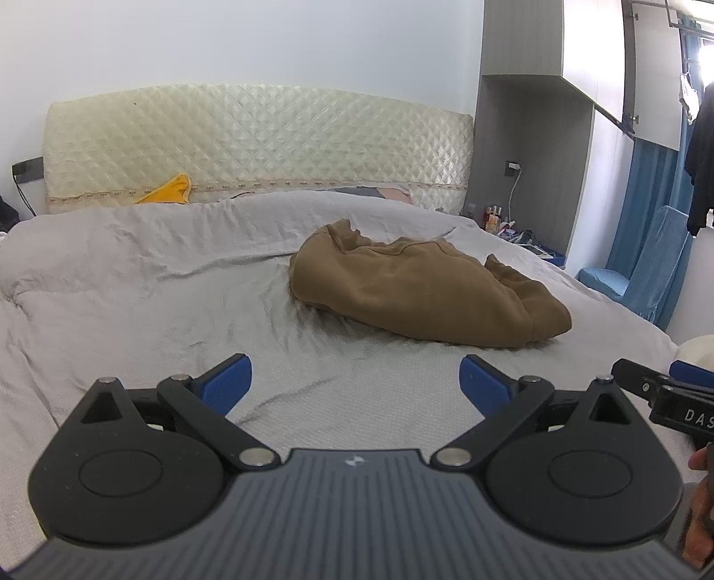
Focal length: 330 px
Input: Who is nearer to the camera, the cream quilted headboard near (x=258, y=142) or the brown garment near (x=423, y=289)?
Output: The brown garment.
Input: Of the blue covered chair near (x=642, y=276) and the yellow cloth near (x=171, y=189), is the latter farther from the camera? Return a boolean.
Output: False
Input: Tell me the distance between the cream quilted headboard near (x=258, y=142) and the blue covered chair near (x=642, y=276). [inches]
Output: 72 in.
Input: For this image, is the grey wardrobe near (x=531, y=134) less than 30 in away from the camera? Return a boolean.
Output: False
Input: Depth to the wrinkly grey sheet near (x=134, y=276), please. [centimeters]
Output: 70 cm.
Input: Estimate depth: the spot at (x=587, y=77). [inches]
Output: 44 in.
